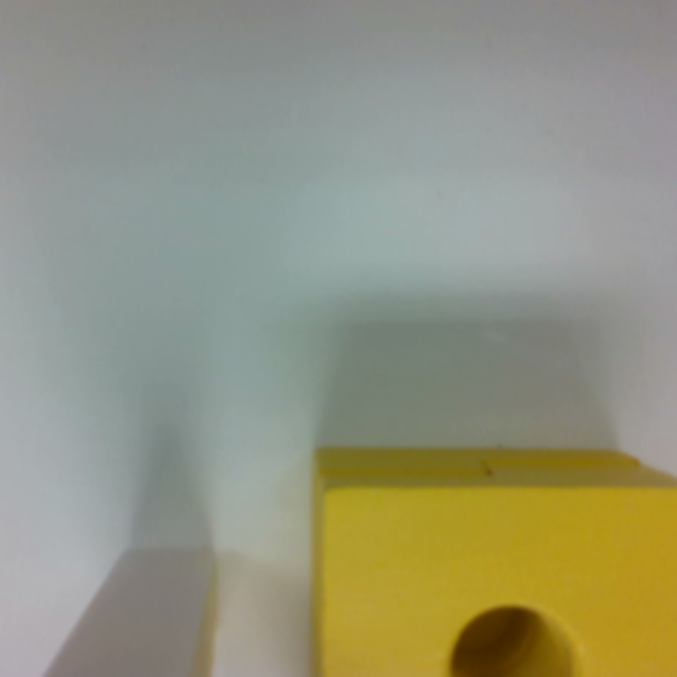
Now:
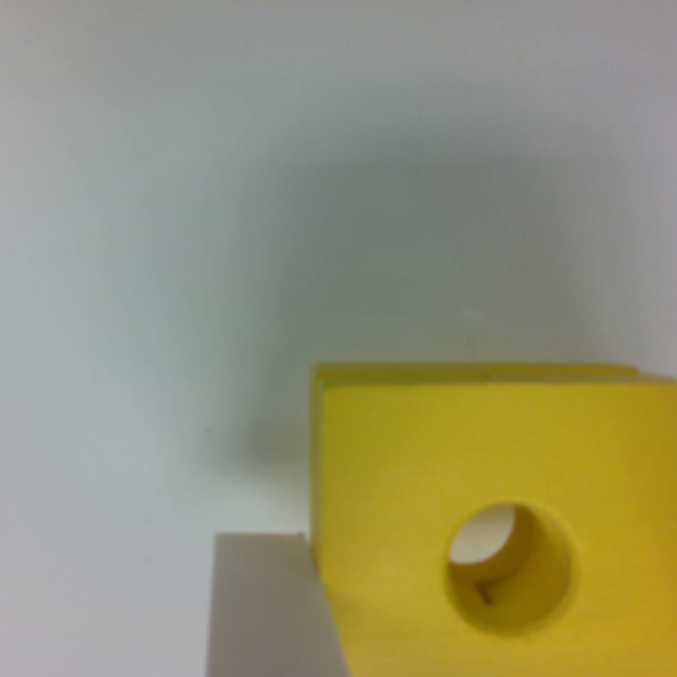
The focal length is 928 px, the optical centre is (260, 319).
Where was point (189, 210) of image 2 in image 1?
[183, 307]
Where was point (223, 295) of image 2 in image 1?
[220, 402]
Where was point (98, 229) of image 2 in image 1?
[81, 327]
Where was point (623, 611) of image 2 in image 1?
out of view
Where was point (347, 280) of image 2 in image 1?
[359, 385]
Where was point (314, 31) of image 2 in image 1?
[322, 110]
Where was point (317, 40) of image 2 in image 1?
[325, 120]
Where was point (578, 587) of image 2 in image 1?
out of view
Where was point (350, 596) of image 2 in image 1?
out of view
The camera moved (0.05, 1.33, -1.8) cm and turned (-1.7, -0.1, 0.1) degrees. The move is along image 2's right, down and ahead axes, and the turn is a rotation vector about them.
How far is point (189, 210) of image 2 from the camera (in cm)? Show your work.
Match in image 1: (183, 307)
Lens distortion: small
Corrected for the turn = (183, 307) rotated by (1.7, 0.1, -0.1) degrees = (185, 280)
Parallax in y = 280 - 210 = 70 px
Pixels from centre = 280 - 319 = -39 px
Depth = (focal length × move down - pixels from centre × move ahead) / parallax = (928 × 1.33 - (-39) × (-1.8)) / 70 = (1234.24 - 70.2) / 70 = 1164.04 / 70 = 16.6 cm
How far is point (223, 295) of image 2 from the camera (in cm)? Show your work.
Match in image 1: (220, 402)
Lens distortion: small
Corrected for the turn = (220, 402) rotated by (1.7, 0.1, -0.1) degrees = (222, 374)
Parallax in y = 374 - 295 = 79 px
Pixels from centre = 374 - 319 = 55 px
Depth = (focal length × move down - pixels from centre × move ahead) / parallax = (928 × 1.33 - 55 × (-1.8)) / 79 = (1234.24 - (-99)) / 79 = 1333.24 / 79 = 16.9 cm
